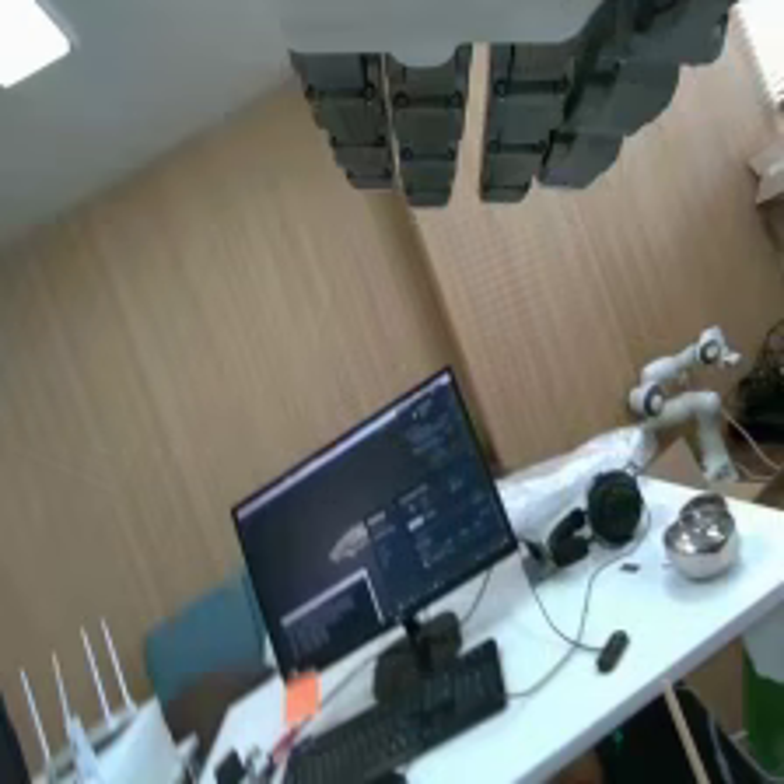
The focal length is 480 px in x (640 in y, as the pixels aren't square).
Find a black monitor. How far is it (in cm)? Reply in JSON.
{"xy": [344, 547], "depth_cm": 102.1}
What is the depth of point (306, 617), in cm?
101.6
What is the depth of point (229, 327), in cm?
266.1
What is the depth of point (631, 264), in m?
2.845
